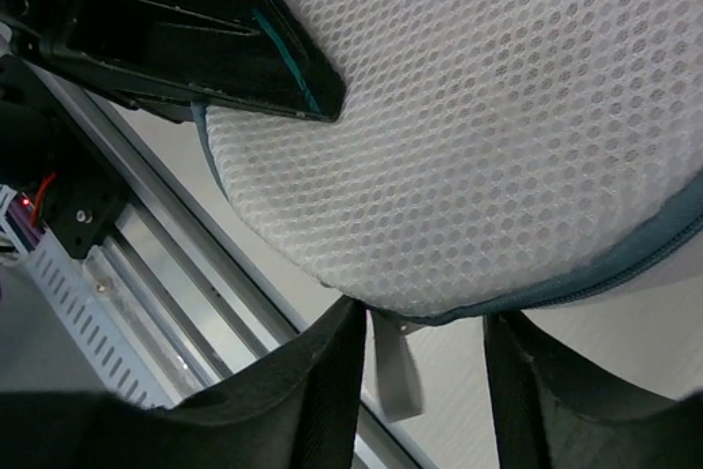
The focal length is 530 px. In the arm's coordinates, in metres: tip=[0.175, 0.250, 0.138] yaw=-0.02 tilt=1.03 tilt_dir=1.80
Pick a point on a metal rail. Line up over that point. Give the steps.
Metal rail: pixel (176, 304)
Where the gripper would land: (423, 298)
Error right in the picture ≈ -0.243 m
Error up in the picture ≈ -0.008 m
Picture right, in the arm's axes = (cos(yaw), sin(yaw)) = (cos(-0.02), sin(-0.02)) = (1.000, -0.020)
Picture up, in the arm's axes = (-sin(yaw), cos(yaw)) = (0.020, 1.000)
Move = error right × picture right + error up × picture up = -0.243 × (1.000, -0.020) + (-0.008) × (0.020, 1.000) = (-0.243, -0.003) m
New position = tip + move = (0.175, 0.250) + (-0.243, -0.003) = (-0.068, 0.247) m
Length of the move = √((-0.243)² + (-0.003)²) = 0.243 m
Lined up before the move (within 0.02 m)? 0.243 ≥ 0.02, so no
